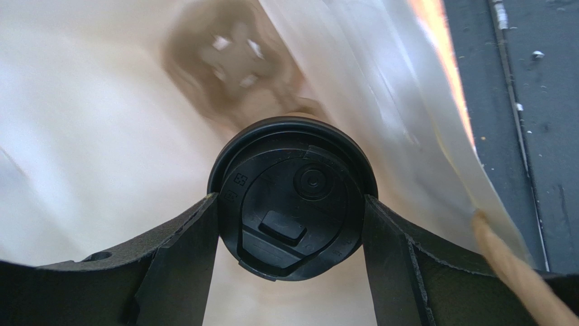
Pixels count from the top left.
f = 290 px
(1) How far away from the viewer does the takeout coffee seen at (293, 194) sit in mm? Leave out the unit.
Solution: 136
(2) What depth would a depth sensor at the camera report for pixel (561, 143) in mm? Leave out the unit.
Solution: 255
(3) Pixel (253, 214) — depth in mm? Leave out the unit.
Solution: 140
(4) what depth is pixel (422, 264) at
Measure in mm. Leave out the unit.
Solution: 78
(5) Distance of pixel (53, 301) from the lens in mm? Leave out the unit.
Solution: 48
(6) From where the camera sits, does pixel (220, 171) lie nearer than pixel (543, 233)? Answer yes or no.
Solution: Yes
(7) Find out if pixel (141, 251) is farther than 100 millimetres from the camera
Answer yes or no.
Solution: No
